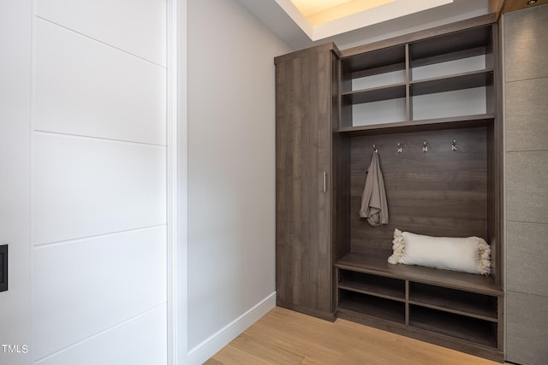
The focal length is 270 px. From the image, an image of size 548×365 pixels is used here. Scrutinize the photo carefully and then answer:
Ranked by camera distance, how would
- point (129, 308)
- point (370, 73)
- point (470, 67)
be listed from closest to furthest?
point (129, 308)
point (470, 67)
point (370, 73)

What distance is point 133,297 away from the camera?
141cm

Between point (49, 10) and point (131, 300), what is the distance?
136cm

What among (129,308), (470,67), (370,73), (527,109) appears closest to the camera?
(129,308)

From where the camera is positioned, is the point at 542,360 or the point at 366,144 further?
the point at 366,144

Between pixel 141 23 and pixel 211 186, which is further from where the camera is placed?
pixel 211 186

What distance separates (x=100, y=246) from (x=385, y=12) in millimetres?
2662

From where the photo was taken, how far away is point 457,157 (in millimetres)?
2277

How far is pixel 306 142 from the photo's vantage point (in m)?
2.35

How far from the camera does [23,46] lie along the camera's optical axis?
40.1 inches

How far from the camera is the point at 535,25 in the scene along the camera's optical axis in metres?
1.64

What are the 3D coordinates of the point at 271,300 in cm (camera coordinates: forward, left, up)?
(245, 3, -108)

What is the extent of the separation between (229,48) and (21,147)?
1428 millimetres

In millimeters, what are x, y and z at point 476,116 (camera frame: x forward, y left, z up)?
(1891, -1424, 464)

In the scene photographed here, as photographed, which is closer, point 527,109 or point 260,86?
point 527,109

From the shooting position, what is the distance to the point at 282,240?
97.7 inches

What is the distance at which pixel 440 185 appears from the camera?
235 centimetres

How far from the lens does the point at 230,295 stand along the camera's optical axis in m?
2.01

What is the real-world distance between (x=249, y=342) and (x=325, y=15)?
3.14 m

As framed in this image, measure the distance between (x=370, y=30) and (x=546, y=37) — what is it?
122 cm

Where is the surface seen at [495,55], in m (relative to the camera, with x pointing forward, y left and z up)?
(1.80, -1.48, 0.85)

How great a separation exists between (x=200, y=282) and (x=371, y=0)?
114 inches

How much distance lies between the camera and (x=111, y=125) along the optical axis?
1.31 m
